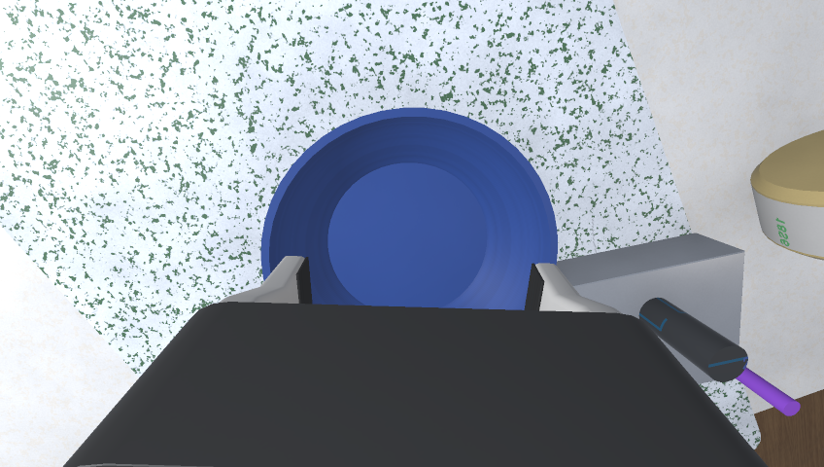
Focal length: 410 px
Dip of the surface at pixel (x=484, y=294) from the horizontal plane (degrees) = 50 deg
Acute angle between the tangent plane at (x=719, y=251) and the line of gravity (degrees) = 2 deg
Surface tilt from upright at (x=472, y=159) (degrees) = 38 deg
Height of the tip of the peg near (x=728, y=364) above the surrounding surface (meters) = 0.04 m
